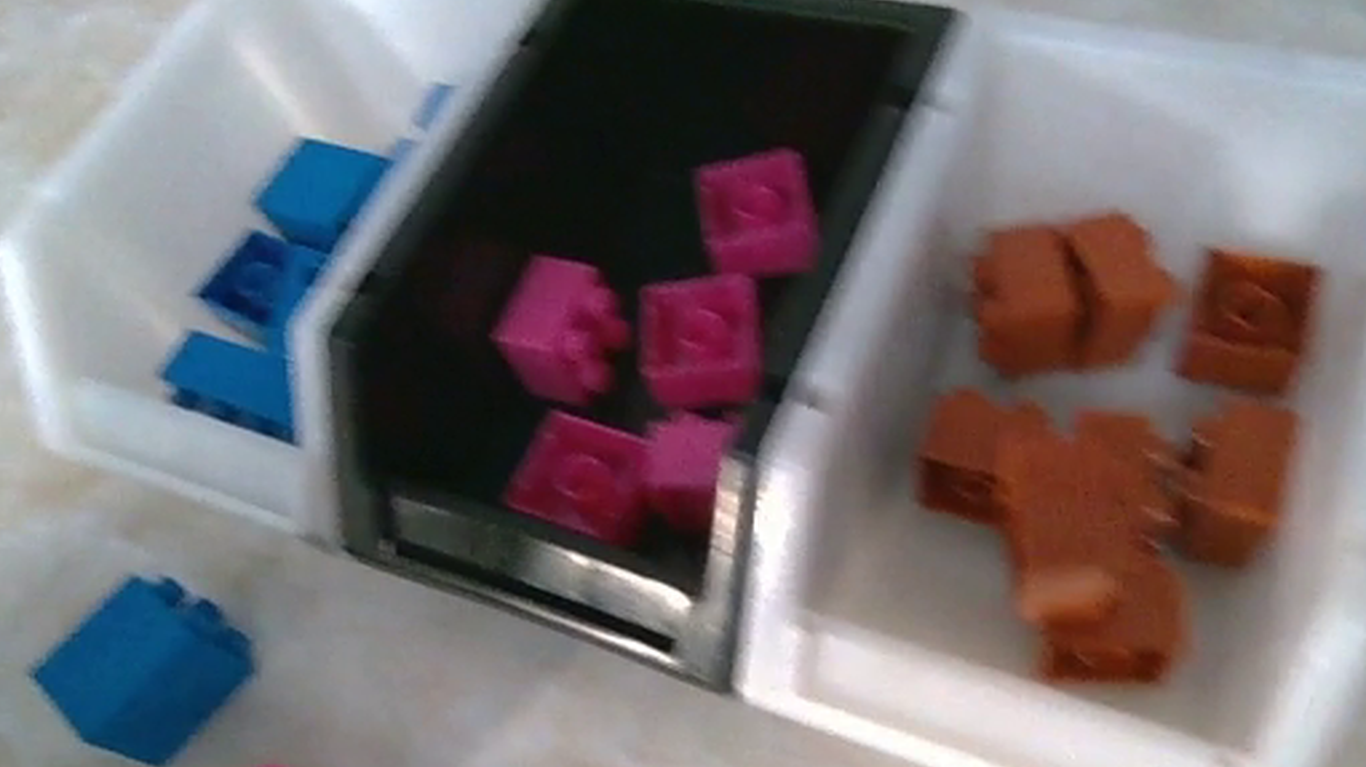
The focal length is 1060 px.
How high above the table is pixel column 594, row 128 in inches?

~1.8 in

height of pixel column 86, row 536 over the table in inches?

~0.0 in

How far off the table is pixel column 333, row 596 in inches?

~0.0 in

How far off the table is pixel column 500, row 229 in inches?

~2.2 in

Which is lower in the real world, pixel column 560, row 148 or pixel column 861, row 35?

pixel column 560, row 148

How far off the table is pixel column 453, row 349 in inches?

~1.8 in

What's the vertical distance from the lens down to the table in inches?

~10.7 in

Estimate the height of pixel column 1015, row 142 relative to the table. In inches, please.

~2.0 in

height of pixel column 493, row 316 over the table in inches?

~1.6 in

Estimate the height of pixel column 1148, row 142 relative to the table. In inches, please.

~2.2 in

